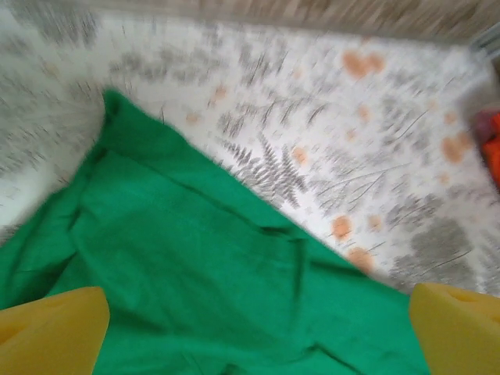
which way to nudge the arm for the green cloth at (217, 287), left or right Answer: left
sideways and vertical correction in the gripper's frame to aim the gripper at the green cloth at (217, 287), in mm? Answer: 28 millimeters to the left, 89 millimeters down
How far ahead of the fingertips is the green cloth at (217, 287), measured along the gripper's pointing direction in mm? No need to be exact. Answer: 98 millimeters
